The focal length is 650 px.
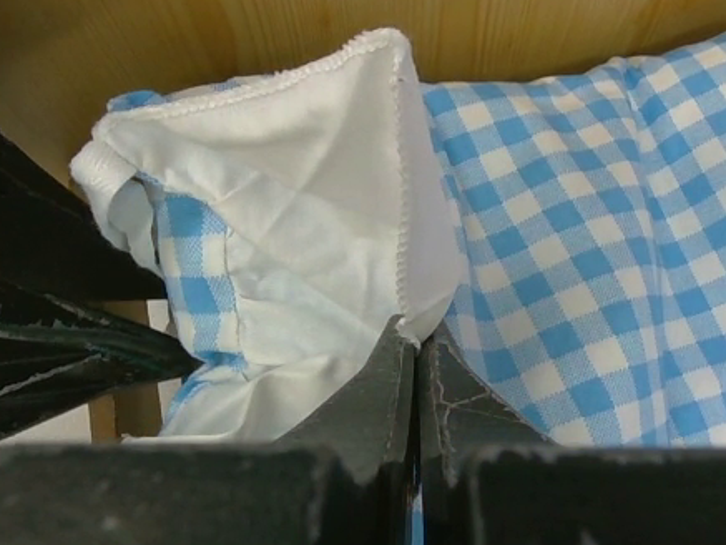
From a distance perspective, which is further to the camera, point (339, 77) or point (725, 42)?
point (725, 42)

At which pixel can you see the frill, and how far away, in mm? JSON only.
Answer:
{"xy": [311, 183], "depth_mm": 139}

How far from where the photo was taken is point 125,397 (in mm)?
265

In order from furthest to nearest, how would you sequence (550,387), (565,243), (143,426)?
(143,426)
(565,243)
(550,387)

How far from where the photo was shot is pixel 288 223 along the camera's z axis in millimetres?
146

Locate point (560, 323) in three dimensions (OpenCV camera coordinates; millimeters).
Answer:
(63, 16, 201)

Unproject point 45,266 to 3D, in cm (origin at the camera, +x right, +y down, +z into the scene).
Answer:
(-10.2, -0.2, 21.9)

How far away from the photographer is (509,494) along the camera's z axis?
32 millimetres

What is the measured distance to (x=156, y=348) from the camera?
21.0 centimetres

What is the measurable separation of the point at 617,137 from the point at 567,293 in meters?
0.075

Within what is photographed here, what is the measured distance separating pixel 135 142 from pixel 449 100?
128 millimetres

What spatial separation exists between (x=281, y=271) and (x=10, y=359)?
89 mm

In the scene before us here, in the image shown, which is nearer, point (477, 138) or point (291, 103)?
point (291, 103)

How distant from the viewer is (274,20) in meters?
0.223

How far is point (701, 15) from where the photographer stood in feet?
0.910

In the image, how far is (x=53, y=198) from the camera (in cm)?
20.5

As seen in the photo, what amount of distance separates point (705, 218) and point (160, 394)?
233mm

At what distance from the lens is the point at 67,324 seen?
18.8 cm
